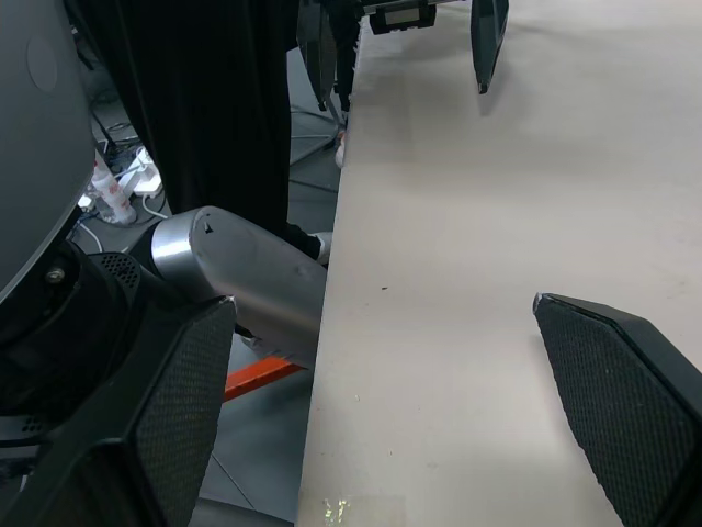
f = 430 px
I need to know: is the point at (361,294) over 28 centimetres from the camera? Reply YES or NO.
NO
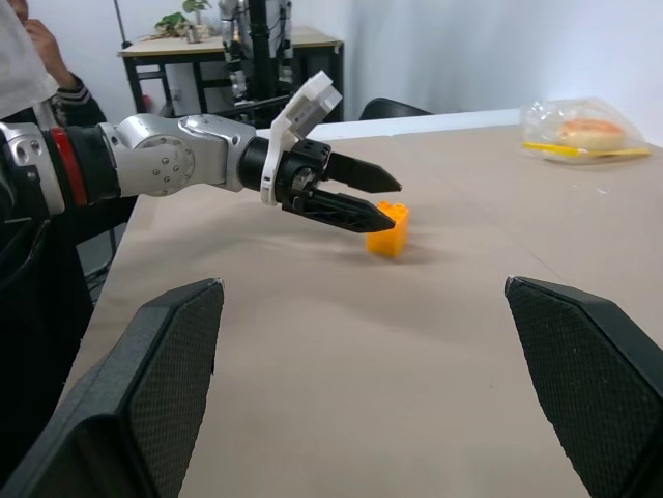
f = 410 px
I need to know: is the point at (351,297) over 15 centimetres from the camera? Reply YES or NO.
YES
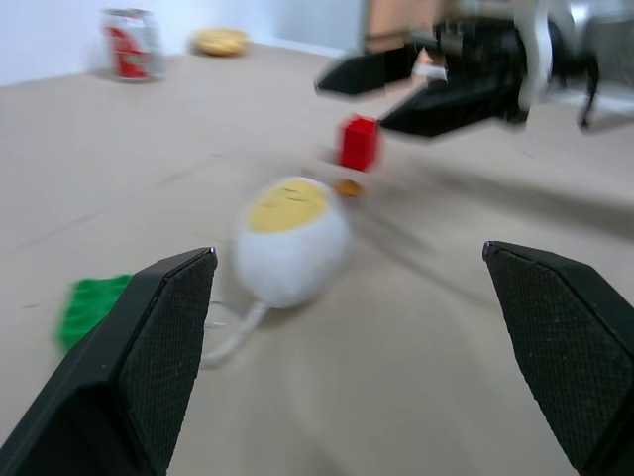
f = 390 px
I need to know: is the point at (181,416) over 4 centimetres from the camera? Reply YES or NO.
YES
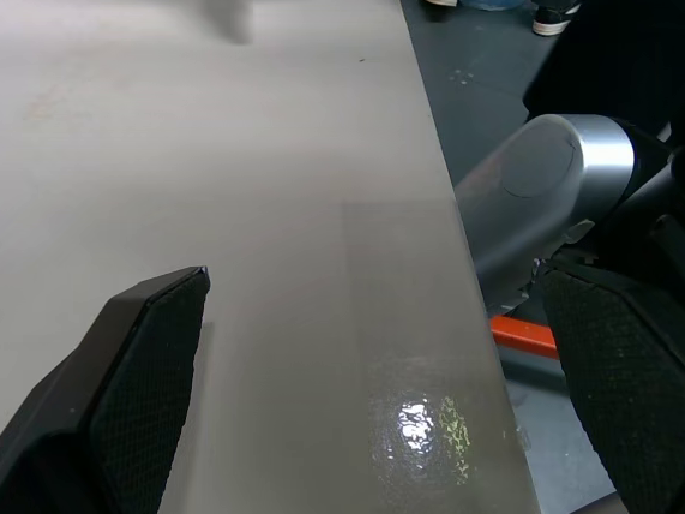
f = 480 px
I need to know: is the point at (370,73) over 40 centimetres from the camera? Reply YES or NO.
NO
